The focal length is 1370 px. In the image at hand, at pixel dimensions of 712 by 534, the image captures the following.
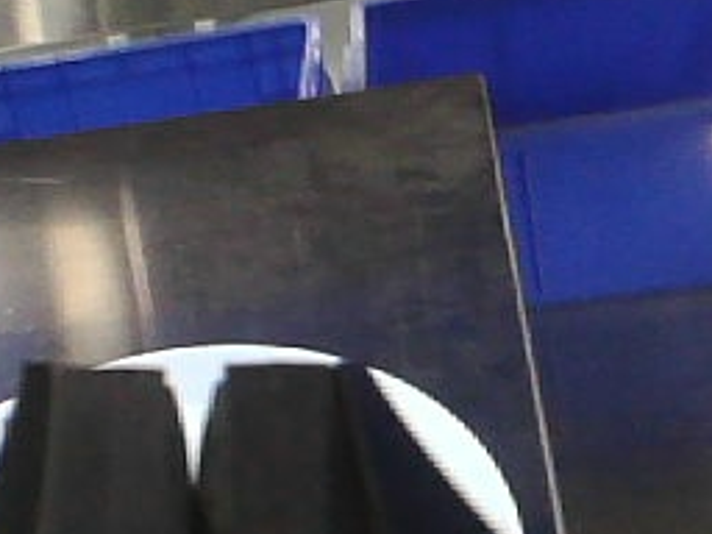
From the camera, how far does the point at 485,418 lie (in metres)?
0.414

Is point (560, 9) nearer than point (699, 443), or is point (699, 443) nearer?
point (699, 443)

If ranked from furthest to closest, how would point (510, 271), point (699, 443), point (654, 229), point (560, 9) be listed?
point (560, 9), point (654, 229), point (699, 443), point (510, 271)

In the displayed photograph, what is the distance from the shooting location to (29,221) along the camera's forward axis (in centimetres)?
56.6

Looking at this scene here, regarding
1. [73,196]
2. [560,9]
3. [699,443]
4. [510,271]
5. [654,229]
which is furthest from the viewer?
[560,9]

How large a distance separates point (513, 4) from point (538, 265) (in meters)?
0.300

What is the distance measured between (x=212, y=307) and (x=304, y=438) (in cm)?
38.5

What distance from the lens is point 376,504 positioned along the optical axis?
99 millimetres

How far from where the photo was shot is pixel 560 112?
1.397 m

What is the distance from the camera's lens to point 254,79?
125.3 cm

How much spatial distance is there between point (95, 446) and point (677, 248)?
3.673 ft

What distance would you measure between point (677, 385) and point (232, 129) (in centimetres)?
60.8

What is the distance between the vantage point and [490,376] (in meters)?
0.431

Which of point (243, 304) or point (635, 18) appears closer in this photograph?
point (243, 304)

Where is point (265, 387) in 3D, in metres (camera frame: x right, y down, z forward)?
(-0.007, 0.010, 0.112)

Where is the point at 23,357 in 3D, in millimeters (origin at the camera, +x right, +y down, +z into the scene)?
(-113, 32, 473)

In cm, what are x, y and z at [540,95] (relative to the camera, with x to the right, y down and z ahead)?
(18.3, -17.0, 138.9)

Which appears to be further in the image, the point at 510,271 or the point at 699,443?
the point at 699,443

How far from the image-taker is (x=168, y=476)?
4.00 inches

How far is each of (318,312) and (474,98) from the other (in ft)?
0.518

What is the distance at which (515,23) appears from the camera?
1359 mm

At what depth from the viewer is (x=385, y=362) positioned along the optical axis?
444mm

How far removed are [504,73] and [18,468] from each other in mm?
1296
